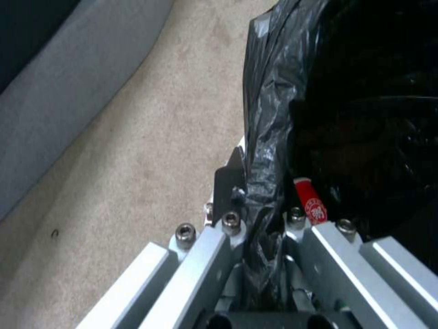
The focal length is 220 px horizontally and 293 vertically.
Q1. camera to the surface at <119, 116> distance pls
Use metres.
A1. 0.614 metres

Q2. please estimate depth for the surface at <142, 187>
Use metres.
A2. 0.516 metres

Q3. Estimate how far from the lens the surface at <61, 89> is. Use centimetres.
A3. 51.4 centimetres

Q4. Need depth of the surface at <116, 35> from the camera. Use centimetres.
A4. 57.7 centimetres

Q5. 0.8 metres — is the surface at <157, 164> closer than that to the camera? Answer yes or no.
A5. Yes

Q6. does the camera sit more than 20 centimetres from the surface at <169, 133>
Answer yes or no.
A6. Yes

